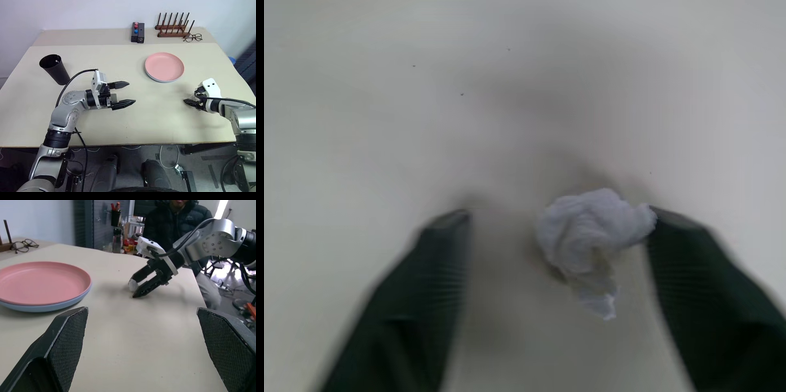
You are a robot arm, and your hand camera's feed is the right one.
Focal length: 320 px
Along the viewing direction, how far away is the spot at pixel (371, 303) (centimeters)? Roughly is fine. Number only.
7
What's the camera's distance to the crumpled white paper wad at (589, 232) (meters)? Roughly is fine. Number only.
0.09
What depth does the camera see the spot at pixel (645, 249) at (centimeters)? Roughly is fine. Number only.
9
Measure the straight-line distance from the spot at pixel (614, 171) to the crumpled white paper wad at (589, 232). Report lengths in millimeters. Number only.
37
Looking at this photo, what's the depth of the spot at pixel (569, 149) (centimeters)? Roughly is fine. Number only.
12
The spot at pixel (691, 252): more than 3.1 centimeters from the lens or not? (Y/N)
Y.
